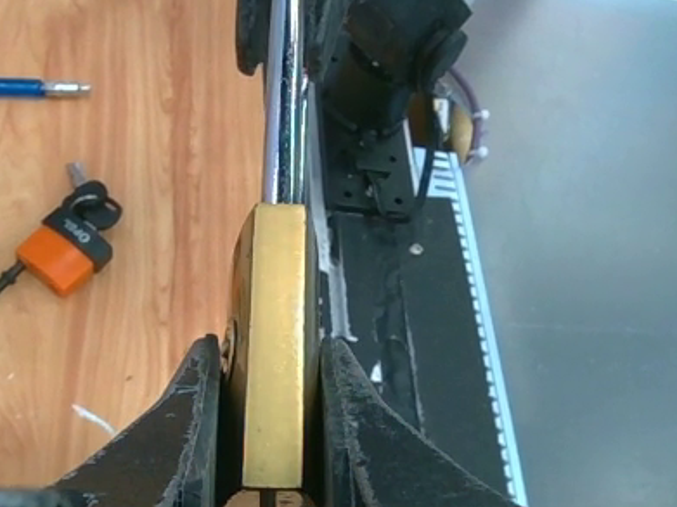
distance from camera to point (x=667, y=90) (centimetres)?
77.3
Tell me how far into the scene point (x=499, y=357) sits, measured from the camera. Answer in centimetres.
53.2
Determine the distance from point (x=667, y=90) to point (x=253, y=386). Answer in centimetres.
77.1
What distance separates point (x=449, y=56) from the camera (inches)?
20.0
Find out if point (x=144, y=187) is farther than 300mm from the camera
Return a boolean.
true
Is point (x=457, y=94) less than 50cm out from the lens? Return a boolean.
false
